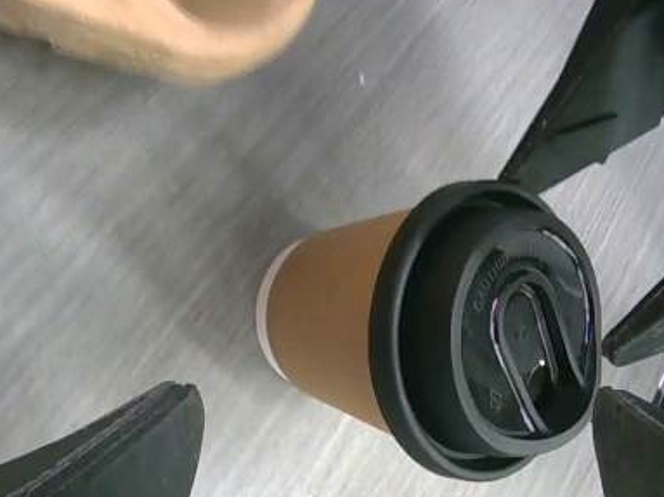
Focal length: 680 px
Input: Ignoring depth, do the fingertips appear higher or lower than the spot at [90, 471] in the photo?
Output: higher
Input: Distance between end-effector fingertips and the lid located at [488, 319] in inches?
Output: approx. 1.7 inches
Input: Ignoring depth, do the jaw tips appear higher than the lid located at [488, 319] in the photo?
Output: no
